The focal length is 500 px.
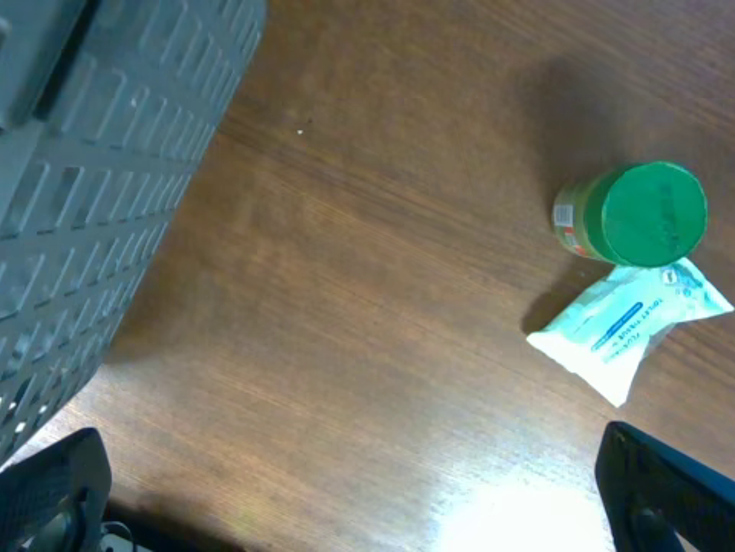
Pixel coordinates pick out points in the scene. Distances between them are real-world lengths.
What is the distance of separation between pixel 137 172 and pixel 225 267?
15.5 cm

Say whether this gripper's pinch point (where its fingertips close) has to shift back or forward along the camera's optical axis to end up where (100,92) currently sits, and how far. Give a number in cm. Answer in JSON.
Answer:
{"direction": "forward", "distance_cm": 7.5}

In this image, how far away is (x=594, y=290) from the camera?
1.261 ft

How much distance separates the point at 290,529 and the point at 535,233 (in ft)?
1.05

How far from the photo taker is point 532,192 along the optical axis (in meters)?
0.39

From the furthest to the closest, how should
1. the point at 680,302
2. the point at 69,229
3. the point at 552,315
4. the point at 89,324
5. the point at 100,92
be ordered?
the point at 552,315
the point at 680,302
the point at 89,324
the point at 69,229
the point at 100,92

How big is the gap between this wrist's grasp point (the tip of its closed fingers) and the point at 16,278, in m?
0.16

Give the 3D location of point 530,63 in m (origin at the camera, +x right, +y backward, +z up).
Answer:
(0.123, -0.378, 0.161)

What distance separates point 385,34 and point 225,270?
0.22 meters

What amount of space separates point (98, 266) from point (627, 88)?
1.271 feet

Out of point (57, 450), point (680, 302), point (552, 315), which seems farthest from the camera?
point (552, 315)

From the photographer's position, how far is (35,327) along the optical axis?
22.1 cm

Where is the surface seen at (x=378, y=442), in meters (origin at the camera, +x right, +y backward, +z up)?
(0.009, -0.412, -0.138)

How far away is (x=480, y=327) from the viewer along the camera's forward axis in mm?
400

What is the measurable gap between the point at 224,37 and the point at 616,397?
371mm

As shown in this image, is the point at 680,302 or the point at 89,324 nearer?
the point at 89,324

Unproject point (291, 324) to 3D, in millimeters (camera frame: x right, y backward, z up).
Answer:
(-61, -400, -39)

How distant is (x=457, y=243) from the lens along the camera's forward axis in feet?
1.29

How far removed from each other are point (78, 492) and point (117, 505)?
400mm

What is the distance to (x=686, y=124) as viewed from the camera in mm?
383

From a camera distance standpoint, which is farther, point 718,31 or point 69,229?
point 718,31

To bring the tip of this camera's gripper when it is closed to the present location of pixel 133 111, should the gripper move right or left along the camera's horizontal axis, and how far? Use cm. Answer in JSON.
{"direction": "left", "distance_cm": 9.4}

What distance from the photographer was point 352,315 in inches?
15.71

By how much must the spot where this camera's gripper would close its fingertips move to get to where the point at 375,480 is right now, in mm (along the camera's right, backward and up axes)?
(10, -321, -138)

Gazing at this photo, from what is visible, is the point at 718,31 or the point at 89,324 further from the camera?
the point at 718,31

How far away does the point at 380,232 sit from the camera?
1.284 feet

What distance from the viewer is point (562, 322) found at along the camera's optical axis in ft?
1.26
